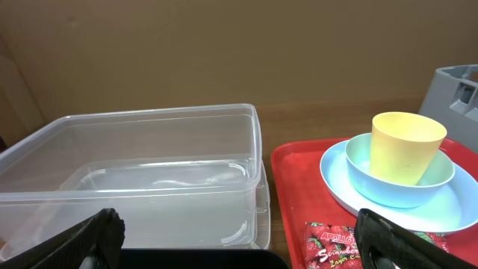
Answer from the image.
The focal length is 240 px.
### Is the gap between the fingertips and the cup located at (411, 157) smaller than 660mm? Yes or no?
Yes.

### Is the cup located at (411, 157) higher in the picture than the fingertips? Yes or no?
Yes.

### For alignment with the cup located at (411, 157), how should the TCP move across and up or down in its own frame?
198mm to the right, 72mm down.

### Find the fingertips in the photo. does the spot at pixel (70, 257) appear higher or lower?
Lower.

